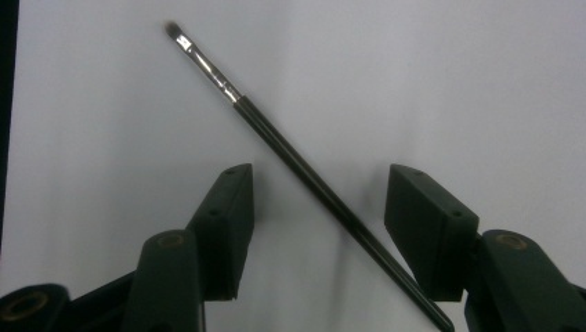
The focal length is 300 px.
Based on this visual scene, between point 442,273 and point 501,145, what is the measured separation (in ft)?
0.22

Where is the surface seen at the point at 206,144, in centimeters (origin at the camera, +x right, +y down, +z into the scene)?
(-3.0, -0.8, 10.6)

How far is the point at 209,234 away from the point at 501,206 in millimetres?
106

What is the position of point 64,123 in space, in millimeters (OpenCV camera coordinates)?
(-79, -15, 104)

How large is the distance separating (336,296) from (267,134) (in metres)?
0.07

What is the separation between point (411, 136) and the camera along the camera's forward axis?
10.8 centimetres

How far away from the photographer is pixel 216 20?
0.10m

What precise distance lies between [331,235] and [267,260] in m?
0.03

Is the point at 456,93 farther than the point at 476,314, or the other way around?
the point at 456,93

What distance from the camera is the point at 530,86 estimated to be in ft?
0.35

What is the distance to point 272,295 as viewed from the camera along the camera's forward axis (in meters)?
0.11

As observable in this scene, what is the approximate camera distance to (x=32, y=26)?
0.331ft

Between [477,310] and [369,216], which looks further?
[369,216]

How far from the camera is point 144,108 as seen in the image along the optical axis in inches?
4.10

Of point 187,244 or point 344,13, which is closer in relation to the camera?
point 187,244

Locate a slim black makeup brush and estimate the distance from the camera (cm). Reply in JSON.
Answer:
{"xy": [304, 169], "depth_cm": 10.6}

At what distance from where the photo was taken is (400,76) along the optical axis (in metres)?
0.11

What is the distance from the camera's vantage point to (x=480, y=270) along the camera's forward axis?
0.06 m
